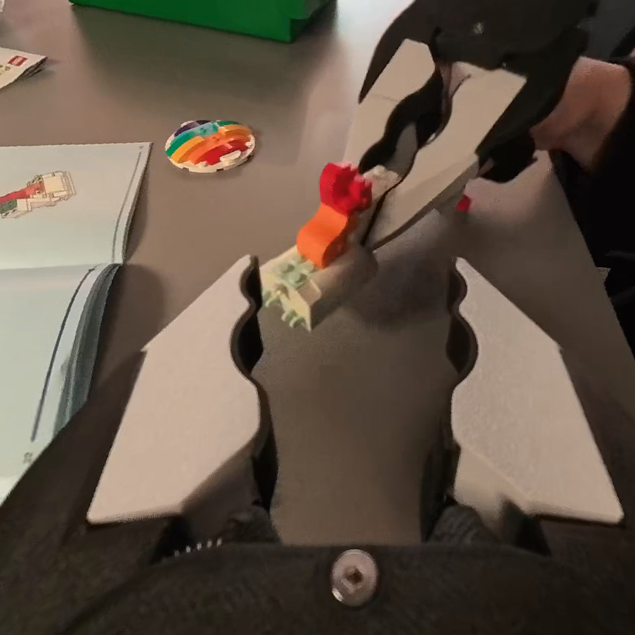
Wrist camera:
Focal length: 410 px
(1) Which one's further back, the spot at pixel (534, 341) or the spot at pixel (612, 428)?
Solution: The spot at pixel (534, 341) sits farther back.
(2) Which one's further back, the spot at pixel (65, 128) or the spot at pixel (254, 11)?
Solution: The spot at pixel (254, 11) sits farther back.
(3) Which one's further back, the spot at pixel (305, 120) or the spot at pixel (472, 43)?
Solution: The spot at pixel (305, 120) sits farther back.
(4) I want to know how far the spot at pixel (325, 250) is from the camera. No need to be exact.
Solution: Roughly 0.17 meters.
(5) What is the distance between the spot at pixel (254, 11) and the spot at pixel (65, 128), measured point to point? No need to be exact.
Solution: 0.23 meters
